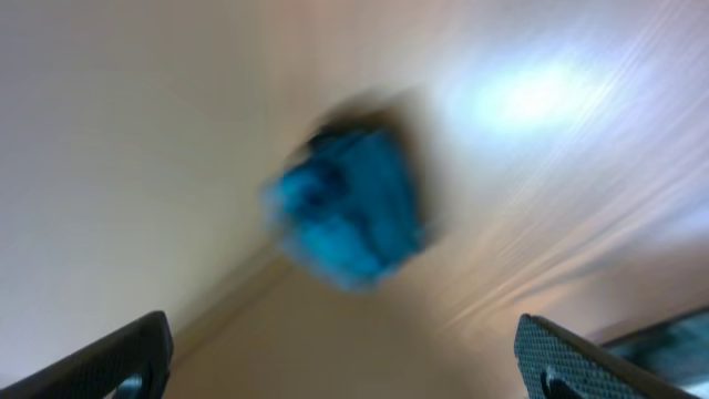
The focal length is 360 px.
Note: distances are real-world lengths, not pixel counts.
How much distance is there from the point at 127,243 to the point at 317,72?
0.507 metres

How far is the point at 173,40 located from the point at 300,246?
0.403 metres

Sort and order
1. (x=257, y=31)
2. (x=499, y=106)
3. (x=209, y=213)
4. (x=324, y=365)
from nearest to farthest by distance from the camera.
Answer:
(x=499, y=106)
(x=257, y=31)
(x=209, y=213)
(x=324, y=365)

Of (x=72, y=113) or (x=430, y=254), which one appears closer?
(x=72, y=113)

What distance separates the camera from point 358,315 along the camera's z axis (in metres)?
1.037

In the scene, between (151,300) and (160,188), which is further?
(151,300)

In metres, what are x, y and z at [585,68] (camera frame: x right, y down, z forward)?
(0.216, -0.120, 0.328)

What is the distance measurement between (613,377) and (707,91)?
33.6 centimetres

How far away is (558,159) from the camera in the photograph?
40.0 cm

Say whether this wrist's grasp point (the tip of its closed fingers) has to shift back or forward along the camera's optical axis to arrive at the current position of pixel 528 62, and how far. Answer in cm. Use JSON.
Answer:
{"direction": "forward", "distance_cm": 26.8}

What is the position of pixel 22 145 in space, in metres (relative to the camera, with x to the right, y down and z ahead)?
(-0.454, -0.073, 0.492)

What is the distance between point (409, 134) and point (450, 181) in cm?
9.6

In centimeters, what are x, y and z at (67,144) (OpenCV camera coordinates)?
(-42.3, -8.0, 52.9)

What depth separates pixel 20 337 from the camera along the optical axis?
26.30 inches

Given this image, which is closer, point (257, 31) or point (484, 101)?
point (484, 101)

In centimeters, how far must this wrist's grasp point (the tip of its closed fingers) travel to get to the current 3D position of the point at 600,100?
35.8

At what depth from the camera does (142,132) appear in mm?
600

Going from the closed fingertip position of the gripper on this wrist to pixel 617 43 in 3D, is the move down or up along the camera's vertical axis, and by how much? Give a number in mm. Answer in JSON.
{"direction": "up", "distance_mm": 165}

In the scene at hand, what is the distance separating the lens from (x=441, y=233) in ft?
2.140

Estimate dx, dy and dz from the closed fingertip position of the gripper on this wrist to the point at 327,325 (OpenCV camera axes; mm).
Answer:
(-68, 328, 931)

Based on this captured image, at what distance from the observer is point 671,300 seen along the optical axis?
0.399 metres

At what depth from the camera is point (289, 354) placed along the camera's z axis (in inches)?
38.80

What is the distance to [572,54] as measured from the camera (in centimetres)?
33.1

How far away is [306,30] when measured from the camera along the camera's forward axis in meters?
0.599

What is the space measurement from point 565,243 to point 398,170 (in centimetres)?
24.6

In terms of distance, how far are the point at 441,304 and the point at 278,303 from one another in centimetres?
49.9

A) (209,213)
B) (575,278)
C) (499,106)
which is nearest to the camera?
(499,106)
